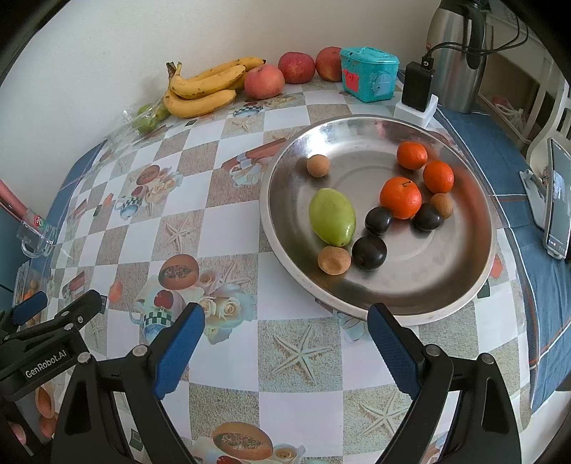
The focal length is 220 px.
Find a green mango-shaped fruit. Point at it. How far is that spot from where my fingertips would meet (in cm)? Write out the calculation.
Where the fingertips would meet: pixel (286, 305), depth ≈ 12.9 cm
Green mango-shaped fruit: pixel (332, 213), depth ≈ 16.8 cm
Ahead = object depth - fingertip depth = 16.8 - 12.9 = 3.9 cm
Right of the fingertips ≈ 3.6 cm
Down from the fingertips ≈ -6.1 cm
Distance = sqrt(ahead^2 + right^2 + down^2) = sqrt(3.9^2 + 3.6^2 + (-6.1)^2) = 8.1 cm
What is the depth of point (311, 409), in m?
0.135
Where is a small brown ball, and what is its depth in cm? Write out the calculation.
Position in the image: (334, 260)
Opposite edges: (317, 257), (350, 264)
Apparent span = sqrt((350 - 317)^2 + (264 - 257)^2) = 34 px
Real span ≈ 2.6 cm
Depth = focal length * real span / apparent span = 220 * 2.6 / 34 = 16.8 cm
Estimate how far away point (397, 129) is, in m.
0.215
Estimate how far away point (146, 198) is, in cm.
27.2
